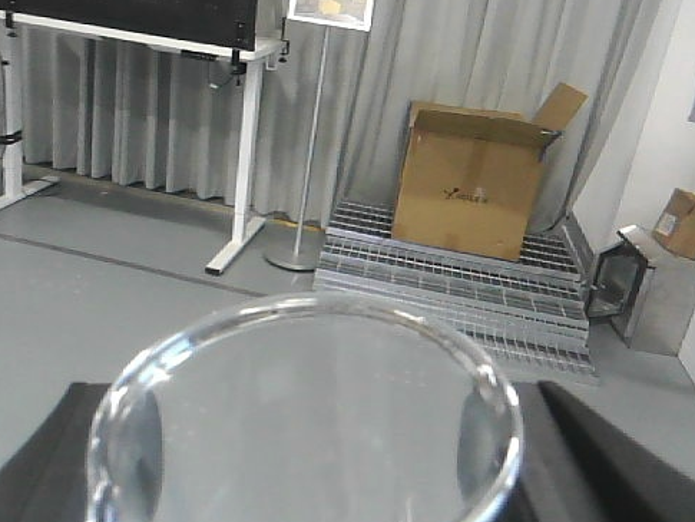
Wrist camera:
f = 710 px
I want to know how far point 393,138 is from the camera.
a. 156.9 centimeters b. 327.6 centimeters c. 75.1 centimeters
b
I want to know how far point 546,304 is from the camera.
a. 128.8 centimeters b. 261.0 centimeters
b
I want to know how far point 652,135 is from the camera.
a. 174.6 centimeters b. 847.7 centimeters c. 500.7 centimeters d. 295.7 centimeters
d
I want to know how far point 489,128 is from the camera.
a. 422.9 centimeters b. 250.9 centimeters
b
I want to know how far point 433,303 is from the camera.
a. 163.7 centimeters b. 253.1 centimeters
b
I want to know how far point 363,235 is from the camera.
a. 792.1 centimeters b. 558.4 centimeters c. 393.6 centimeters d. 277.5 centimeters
d
